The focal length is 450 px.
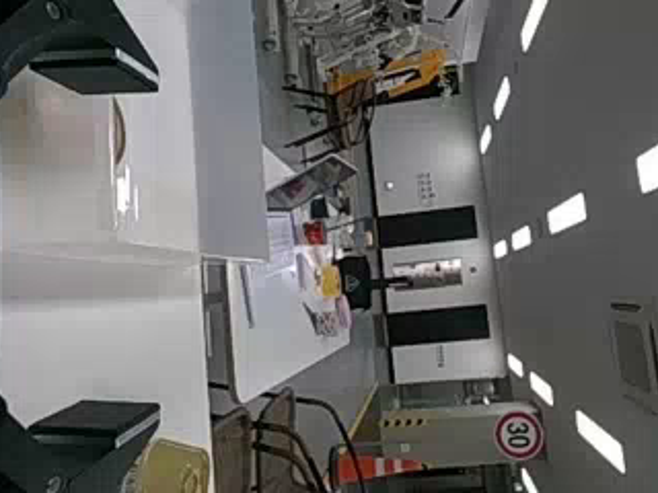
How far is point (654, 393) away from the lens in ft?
9.668

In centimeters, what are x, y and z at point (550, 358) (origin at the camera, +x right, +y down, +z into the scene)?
(255.9, 130.0, 493.7)

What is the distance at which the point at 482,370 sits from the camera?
269.98 inches

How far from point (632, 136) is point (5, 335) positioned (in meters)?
3.731

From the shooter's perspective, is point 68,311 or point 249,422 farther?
point 249,422

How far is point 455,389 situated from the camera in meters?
6.952

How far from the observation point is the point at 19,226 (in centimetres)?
28.2

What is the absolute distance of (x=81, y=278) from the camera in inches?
14.18

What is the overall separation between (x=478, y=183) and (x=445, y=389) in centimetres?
333.4

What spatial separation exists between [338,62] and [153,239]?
4.503 meters

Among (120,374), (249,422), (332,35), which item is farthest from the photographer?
(332,35)

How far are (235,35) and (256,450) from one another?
4.503 ft

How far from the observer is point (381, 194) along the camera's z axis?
23.543 ft

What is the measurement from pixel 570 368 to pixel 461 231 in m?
3.057

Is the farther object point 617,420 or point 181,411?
point 617,420

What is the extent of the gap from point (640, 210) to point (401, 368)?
4.742m

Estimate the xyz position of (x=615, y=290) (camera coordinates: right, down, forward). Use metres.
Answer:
(2.329, 0.361, 3.408)

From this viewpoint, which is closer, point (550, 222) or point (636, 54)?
point (636, 54)

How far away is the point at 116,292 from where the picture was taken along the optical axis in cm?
39.6

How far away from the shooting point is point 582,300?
4.023 meters

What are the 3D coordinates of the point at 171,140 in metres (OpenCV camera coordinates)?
(-0.172, -0.117, 0.510)

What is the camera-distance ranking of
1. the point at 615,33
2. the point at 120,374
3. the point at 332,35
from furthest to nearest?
the point at 332,35, the point at 615,33, the point at 120,374

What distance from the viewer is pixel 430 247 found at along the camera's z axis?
7106 millimetres
